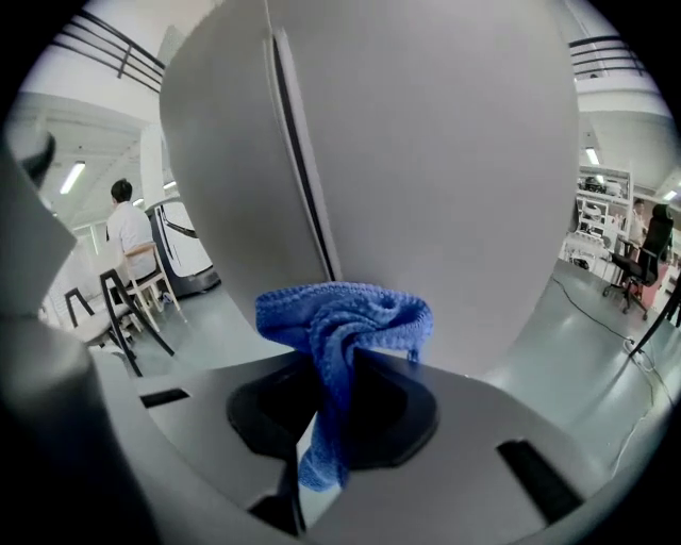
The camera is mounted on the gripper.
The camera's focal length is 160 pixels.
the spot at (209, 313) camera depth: 1127mm
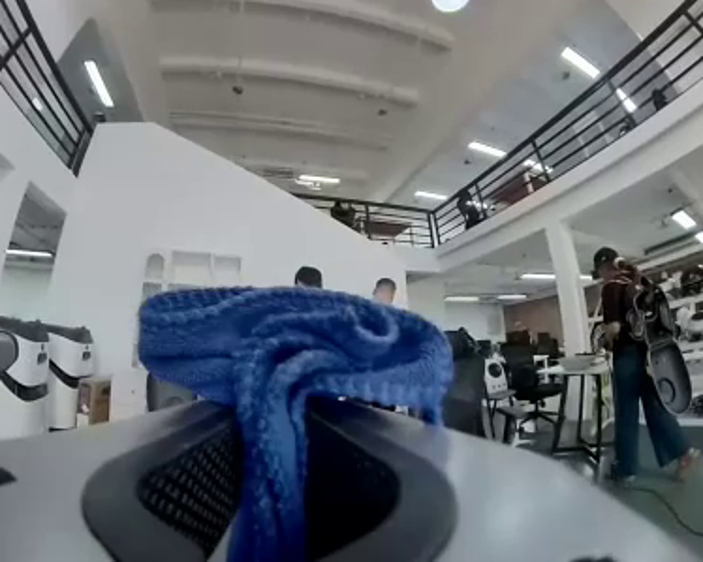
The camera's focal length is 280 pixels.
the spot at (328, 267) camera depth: 2934mm
